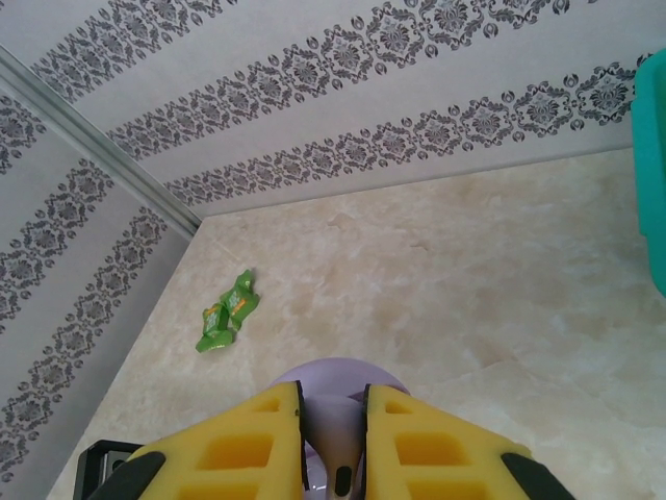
Range to point 552,205 (cm)?
=> 45 cm.
Report the depth value at point 112,113. (in cm)
=> 67 cm.
In terms of distance from the camera, does point 511,95 exceed point 52,140? Return a boolean.
=> False
